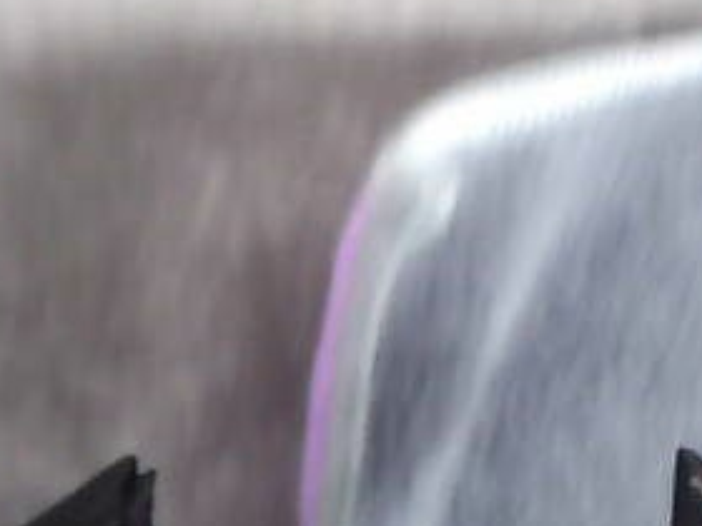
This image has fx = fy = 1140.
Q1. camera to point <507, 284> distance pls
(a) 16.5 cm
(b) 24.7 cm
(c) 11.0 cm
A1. a

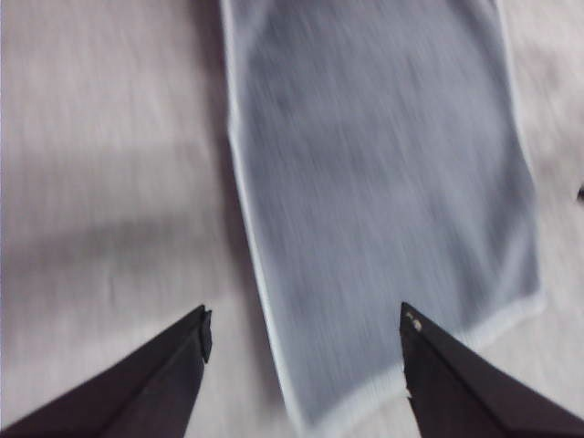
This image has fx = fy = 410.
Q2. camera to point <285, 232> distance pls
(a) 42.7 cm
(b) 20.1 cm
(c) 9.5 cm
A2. b

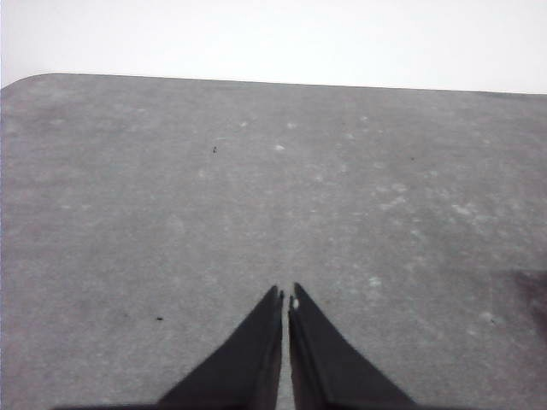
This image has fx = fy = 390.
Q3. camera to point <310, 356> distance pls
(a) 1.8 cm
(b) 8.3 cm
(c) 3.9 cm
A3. b

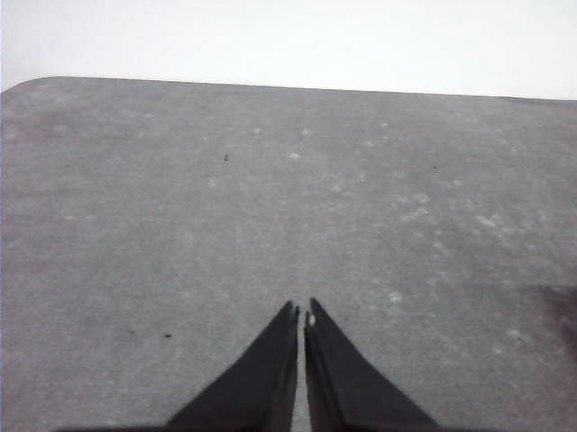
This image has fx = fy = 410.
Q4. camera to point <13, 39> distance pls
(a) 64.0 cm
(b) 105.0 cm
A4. a

